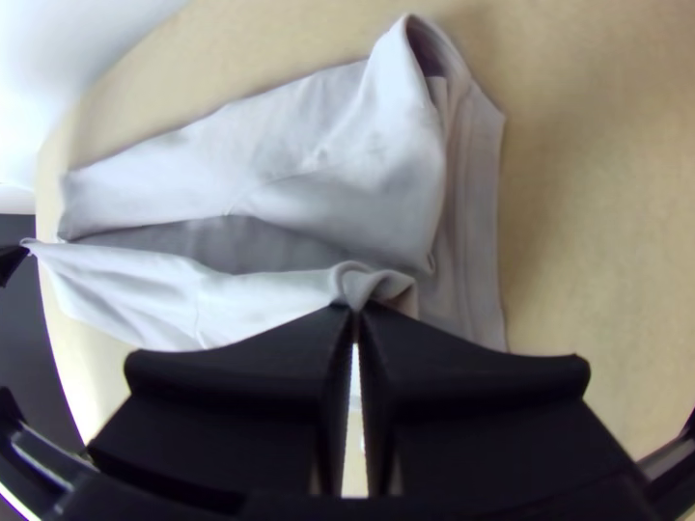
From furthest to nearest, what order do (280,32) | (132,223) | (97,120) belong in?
(97,120) > (132,223) > (280,32)

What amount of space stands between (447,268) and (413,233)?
0.091 feet

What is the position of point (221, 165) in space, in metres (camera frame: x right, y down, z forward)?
(-0.093, -0.068, 0.224)

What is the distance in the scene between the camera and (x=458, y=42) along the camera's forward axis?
0.552 ft

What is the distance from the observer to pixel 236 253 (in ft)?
0.741

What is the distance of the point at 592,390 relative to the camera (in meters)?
0.161

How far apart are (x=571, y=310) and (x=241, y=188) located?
23.0 cm

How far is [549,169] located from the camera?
16.1 cm

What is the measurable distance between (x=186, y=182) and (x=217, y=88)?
89mm

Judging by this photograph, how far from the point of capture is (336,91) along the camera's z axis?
7.37 inches

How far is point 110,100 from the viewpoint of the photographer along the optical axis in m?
0.326

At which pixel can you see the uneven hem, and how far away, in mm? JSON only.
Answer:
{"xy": [474, 241], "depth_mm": 173}

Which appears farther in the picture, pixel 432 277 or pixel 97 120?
pixel 97 120

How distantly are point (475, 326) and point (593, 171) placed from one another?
11.6 centimetres

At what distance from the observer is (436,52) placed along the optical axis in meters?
0.164

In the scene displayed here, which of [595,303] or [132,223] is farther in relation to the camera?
[132,223]

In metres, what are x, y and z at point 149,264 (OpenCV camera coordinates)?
(-0.180, 0.009, 0.263)

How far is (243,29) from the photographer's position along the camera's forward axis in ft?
0.758
